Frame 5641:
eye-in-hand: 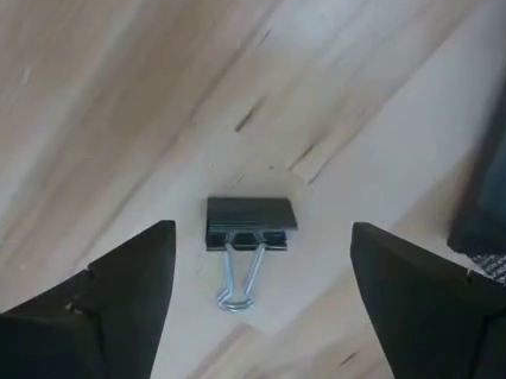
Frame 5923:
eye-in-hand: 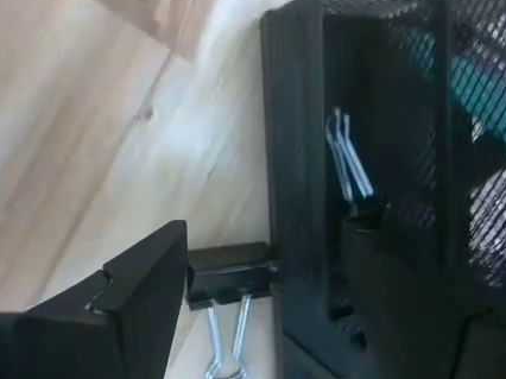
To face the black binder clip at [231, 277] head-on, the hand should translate 0.9 cm to the left and 3.0 cm down.
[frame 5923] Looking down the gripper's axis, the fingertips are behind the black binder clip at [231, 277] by 2.1 cm.
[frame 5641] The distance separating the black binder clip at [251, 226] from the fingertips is 3.3 cm.
